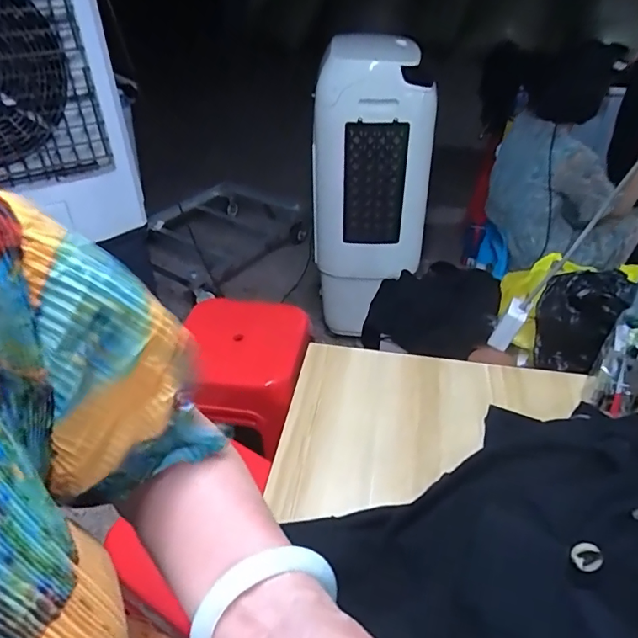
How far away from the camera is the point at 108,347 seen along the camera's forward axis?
21.9 cm

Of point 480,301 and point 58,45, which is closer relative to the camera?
point 480,301

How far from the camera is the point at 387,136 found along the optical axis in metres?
1.385

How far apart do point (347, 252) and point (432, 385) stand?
91.4 centimetres

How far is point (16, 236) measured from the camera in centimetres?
19.2

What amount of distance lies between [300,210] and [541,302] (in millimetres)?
1804

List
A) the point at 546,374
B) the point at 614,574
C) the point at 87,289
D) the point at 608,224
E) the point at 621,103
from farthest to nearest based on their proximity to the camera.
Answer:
the point at 621,103 > the point at 608,224 > the point at 546,374 > the point at 614,574 > the point at 87,289

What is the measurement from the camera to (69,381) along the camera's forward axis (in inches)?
8.22

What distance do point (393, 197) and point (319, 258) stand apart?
1.149 ft

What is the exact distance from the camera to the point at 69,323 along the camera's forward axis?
0.202 meters

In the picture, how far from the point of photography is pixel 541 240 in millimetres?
1656

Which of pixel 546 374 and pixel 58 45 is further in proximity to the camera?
pixel 58 45

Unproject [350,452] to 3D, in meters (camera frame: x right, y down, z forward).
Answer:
(0.046, 0.193, 0.725)

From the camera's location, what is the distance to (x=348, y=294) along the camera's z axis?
170.7 centimetres

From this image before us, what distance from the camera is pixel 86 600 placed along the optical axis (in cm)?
19.8

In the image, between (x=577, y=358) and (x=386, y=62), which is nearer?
(x=577, y=358)

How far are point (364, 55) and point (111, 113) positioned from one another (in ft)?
2.439

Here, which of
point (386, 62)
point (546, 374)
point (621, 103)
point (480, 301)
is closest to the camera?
point (546, 374)

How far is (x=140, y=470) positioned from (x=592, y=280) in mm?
743

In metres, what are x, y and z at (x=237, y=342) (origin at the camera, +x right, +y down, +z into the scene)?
(-0.190, 0.056, 1.168)

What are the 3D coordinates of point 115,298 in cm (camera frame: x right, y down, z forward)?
(-8.7, -0.9, 21.3)

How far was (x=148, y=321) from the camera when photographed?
0.227 metres

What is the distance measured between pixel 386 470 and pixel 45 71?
4.480 ft
